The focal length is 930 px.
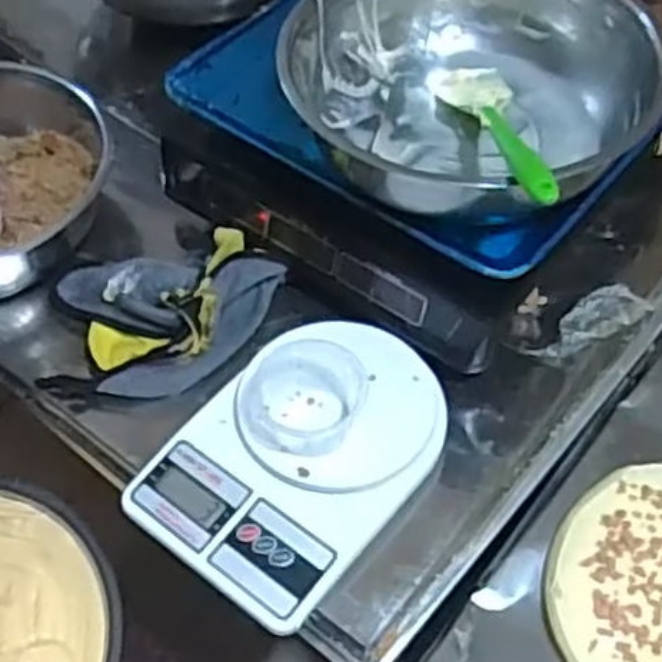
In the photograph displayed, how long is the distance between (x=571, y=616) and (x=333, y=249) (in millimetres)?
312

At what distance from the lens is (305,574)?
582 millimetres

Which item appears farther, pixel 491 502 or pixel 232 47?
pixel 232 47

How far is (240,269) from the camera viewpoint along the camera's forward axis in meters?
0.70

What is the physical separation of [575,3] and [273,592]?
1.560 feet

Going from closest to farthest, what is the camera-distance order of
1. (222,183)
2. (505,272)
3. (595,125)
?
(505,272) → (595,125) → (222,183)

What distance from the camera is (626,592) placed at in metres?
0.64

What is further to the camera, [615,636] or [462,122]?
[462,122]

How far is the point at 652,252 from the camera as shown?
2.565 feet

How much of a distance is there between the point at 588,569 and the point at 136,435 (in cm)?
33.4

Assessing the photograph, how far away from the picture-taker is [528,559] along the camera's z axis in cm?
67.3

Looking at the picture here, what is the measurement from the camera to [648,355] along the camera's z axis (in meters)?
0.77

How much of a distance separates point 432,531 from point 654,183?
0.38m

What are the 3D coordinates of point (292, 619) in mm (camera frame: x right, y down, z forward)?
(-24, 180, 570)

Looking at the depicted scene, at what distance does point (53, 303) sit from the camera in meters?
0.76

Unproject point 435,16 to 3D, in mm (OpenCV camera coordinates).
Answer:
(81, -246, 742)

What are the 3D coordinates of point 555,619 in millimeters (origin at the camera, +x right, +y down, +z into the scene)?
(153, 198, 632)

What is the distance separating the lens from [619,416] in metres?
0.74

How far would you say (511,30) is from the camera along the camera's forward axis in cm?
73.8

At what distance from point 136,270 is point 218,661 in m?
0.81

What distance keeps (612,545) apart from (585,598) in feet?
0.15

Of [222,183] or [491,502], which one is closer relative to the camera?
[491,502]

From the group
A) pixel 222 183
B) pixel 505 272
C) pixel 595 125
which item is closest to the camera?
pixel 505 272
